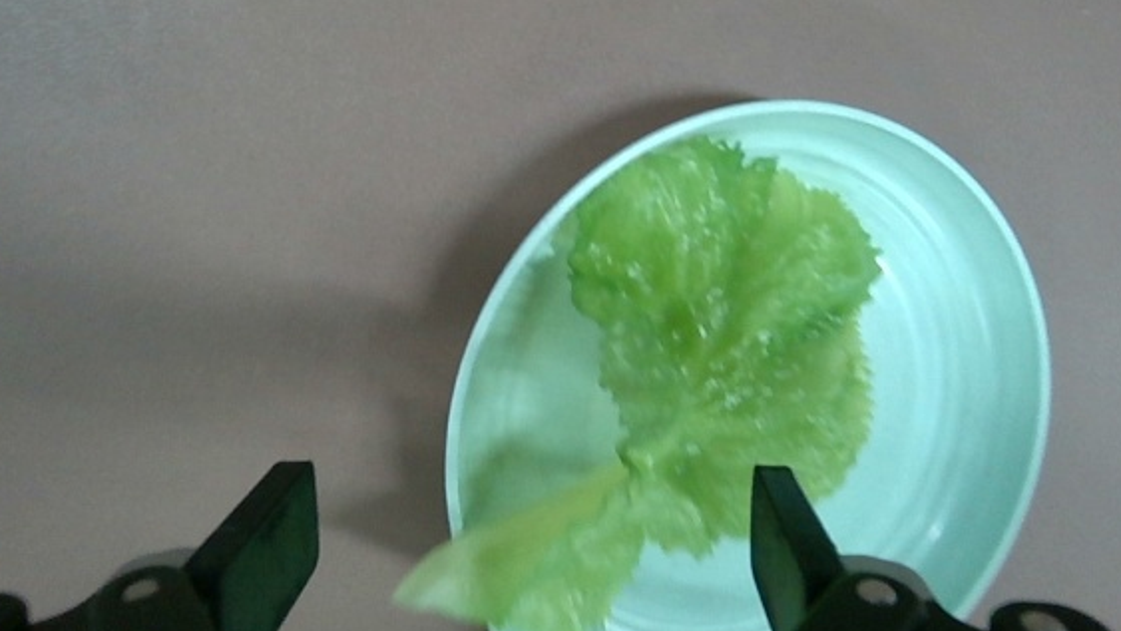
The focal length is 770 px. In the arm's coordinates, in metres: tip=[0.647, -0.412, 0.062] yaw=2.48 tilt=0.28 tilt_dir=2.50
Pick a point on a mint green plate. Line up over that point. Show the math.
Mint green plate: at (974, 393)
Spot straight below the gripper: (489, 423)
Offset right in the image ≈ 0.165 m
Offset up in the image ≈ -0.007 m (measured parallel to the ground, though from here the point appears above the landing spot)
Image right, in the arm's axes = (cos(yaw), sin(yaw)) = (cos(2.48), sin(2.48)) = (-0.789, 0.614)
Image up, in the arm's axes = (-sin(yaw), cos(yaw)) = (-0.614, -0.789)
Move = offset right × image right + offset up × image up = 0.165 × (-0.789, 0.614) + (-0.007) × (-0.614, -0.789) = (-0.126, 0.107) m
Goal = tip + move = (0.647, -0.412) + (-0.126, 0.107) = (0.521, -0.305) m
Distance to move = √((-0.126)² + 0.107²) = 0.165 m
Lined up before moving (within 0.02 m)? 0.165 ≥ 0.02, so no
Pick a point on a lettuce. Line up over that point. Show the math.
Lettuce: at (735, 333)
Spot straight below the gripper: (489, 423)
Offset right in the image ≈ 0.075 m
Offset up in the image ≈ 0.021 m
Image right, in the arm's axes = (cos(yaw), sin(yaw)) = (cos(2.48), sin(2.48)) = (-0.789, 0.614)
Image up, in the arm's axes = (-sin(yaw), cos(yaw)) = (-0.614, -0.789)
Move = offset right × image right + offset up × image up = 0.075 × (-0.789, 0.614) + 0.021 × (-0.614, -0.789) = (-0.072, 0.029) m
Goal = tip + move = (0.647, -0.412) + (-0.072, 0.029) = (0.575, -0.383) m
Distance to move = √((-0.072)² + 0.029²) = 0.078 m
Lined up before moving (within 0.02 m)? 0.078 ≥ 0.02, so no
